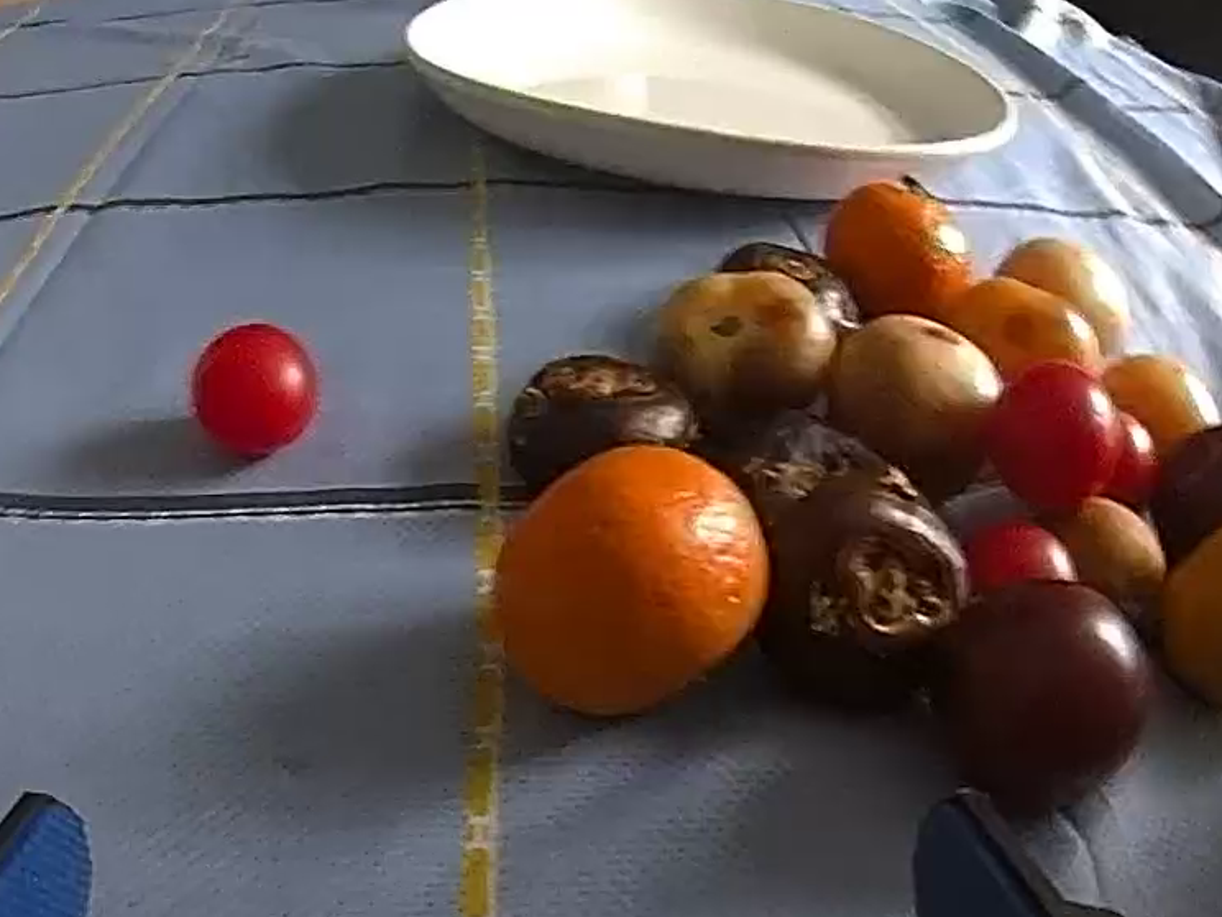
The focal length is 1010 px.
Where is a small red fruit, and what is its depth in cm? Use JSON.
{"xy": [252, 380], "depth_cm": 22.1}
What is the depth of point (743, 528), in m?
0.162
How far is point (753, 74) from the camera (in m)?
0.448
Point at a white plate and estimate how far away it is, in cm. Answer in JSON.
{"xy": [662, 82], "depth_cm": 43.6}
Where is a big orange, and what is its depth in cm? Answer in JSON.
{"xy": [636, 572], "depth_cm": 15.3}
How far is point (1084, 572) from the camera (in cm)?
18.2
